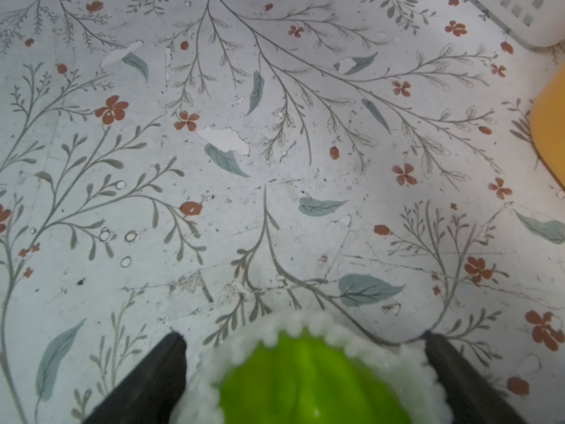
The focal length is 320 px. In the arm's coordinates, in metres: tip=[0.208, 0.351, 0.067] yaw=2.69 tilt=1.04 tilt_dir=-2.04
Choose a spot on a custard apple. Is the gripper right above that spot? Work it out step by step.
Custard apple: pixel (310, 403)
Where the gripper would land: (302, 367)
Offset right in the image ~ 0.001 m
Offset up in the image ~ -0.011 m
Image right, in the arm's axes = (cos(yaw), sin(yaw)) = (cos(2.69), sin(2.69)) = (-0.900, 0.436)
Image up, in the arm's axes = (-sin(yaw), cos(yaw)) = (-0.436, -0.900)
Move = offset right * image right + offset up * image up = 0.001 * (-0.900, 0.436) + (-0.011) * (-0.436, -0.900) = (0.004, 0.010) m
New position = tip + move = (0.208, 0.351) + (0.004, 0.010) = (0.212, 0.361) m
Length of the move = sqrt(0.004**2 + 0.010**2) = 0.011 m
Lined up (within 0.02 m)? 0.011 < 0.02, so yes
